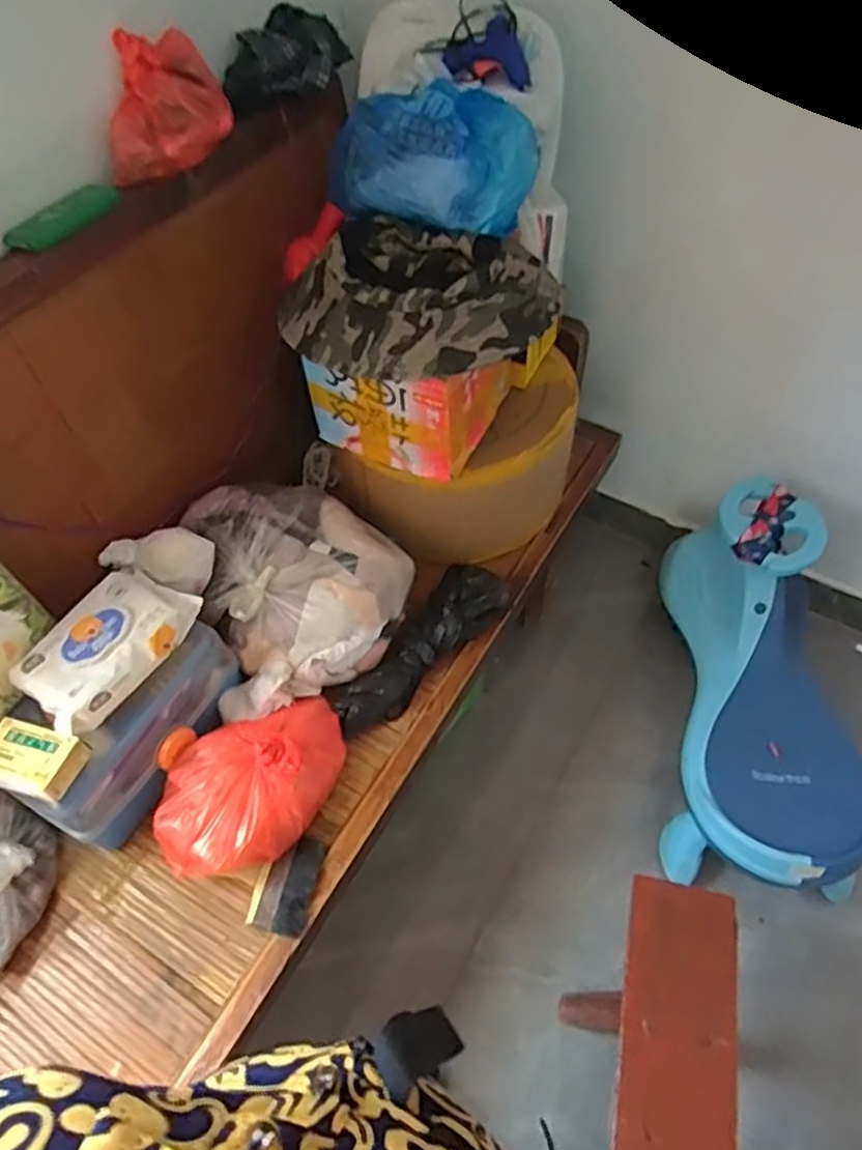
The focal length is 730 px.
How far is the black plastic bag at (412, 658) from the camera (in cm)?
109.2
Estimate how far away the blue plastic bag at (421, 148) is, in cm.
91.9
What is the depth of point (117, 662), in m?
0.886
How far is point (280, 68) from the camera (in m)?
1.021
